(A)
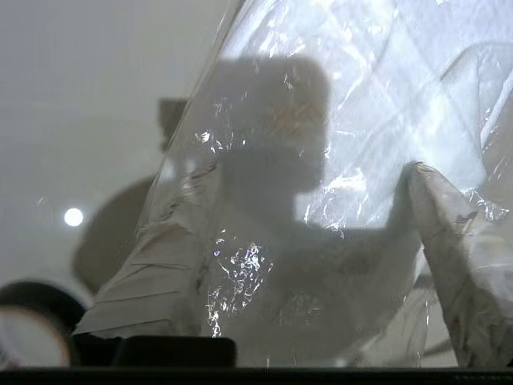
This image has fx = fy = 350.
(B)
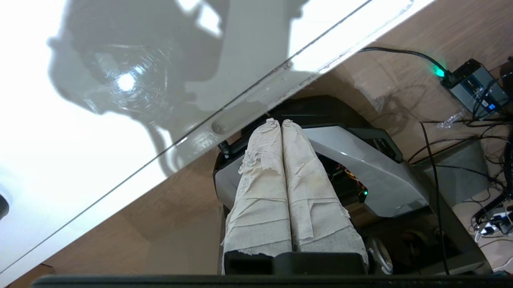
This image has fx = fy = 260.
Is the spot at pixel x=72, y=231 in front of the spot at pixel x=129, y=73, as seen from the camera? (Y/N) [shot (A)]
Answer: N
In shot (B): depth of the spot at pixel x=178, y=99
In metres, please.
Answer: 0.369 meters
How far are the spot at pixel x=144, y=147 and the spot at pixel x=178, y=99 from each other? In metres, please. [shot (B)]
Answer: 0.125 meters
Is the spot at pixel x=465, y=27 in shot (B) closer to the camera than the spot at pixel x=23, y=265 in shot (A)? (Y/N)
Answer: N
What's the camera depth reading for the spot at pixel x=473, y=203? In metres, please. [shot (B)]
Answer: 1.211 meters
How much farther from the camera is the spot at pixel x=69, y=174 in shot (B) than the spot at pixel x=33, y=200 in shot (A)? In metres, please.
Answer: 0.094 meters
